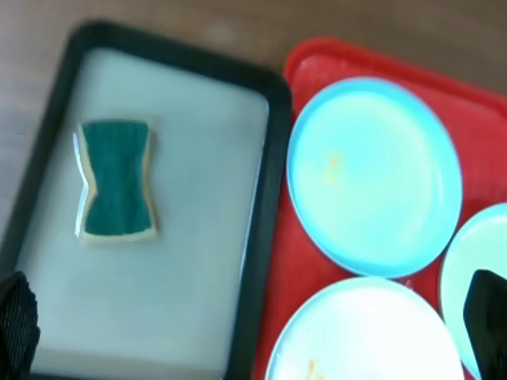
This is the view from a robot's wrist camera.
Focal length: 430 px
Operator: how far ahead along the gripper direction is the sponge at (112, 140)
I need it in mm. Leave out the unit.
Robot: 223
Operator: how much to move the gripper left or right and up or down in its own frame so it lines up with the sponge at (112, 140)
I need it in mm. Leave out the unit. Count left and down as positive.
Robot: [105, 72]
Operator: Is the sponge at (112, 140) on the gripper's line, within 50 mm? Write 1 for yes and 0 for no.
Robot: 0
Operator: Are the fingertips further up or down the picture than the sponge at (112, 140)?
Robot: down
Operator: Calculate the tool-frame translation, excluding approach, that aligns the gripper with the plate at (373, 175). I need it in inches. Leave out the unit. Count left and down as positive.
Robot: [-4.7, 5.6]
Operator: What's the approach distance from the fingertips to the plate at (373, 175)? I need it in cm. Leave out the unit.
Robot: 29.0
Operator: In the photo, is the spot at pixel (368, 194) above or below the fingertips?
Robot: above
